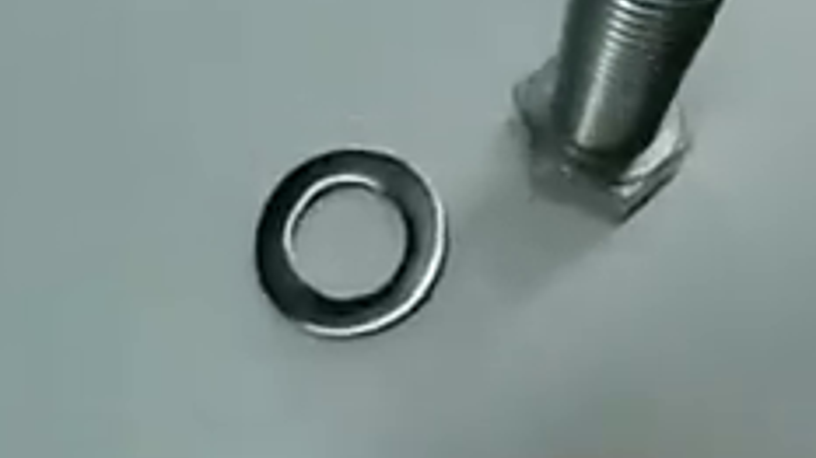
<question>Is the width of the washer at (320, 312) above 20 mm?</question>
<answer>Yep.</answer>
